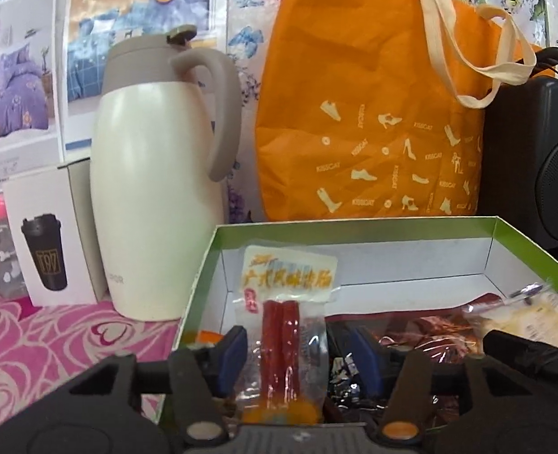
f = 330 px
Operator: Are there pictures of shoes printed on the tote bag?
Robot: Yes, there are.
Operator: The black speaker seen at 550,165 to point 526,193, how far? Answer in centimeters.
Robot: 4.1
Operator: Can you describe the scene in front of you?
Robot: My black gripper is at an open box holding several packaged items, including a clear pack with reddish sausage-like sticks. Behind the box are a pale jug with a handle, a small carton with a cup pictured on it, and a fabric bag with shoe prints. The table has a pink patterned cover, and pictures of bedding are on the wall.
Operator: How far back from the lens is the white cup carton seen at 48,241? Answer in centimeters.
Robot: 27.6
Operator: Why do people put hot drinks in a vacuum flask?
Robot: A vacuum flask slows the loss of heat, so the drink stays hot for longer.
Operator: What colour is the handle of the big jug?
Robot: Grey.
